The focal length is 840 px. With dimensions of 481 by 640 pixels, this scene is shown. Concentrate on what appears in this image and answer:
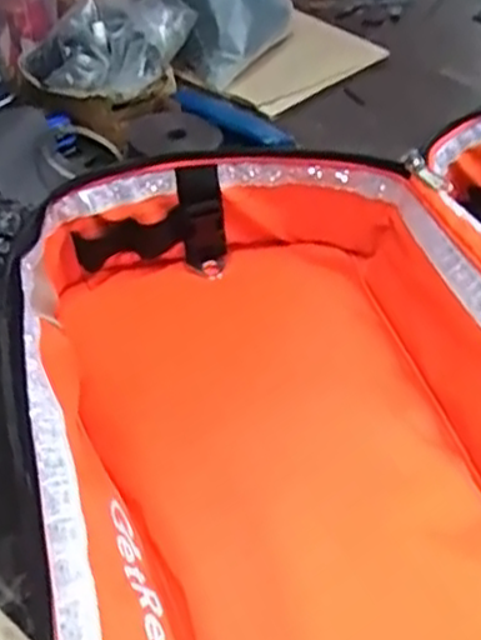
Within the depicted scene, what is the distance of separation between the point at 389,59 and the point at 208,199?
0.47 meters

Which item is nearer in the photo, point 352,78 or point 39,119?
point 39,119

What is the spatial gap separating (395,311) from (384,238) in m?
0.07

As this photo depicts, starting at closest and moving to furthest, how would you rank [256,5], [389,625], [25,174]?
[389,625] < [25,174] < [256,5]

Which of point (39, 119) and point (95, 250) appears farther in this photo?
point (39, 119)

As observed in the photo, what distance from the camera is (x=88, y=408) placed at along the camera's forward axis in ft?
2.03

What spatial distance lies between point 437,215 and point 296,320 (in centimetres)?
13.7

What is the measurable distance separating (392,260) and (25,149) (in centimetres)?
39.2

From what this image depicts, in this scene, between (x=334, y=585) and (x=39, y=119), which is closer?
(x=334, y=585)

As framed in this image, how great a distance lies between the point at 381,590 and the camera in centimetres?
50.8

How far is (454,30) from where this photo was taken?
3.586 feet

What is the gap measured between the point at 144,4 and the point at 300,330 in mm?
540

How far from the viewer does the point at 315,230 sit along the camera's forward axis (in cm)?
76.6

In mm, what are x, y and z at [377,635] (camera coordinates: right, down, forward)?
(77, 177, 495)

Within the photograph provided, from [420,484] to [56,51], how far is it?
590 millimetres

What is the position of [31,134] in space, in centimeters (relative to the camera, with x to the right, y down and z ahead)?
(-21.8, -19.3, 85.1)

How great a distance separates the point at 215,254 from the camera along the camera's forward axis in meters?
0.73

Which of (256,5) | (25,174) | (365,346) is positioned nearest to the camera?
(365,346)

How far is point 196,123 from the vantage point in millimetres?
874

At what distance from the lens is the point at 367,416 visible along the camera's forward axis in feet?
1.93

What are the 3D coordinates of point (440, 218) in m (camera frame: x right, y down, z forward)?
(0.154, -0.079, 0.646)

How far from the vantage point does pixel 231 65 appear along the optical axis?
96.5 cm

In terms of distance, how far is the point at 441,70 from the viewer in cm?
104.0
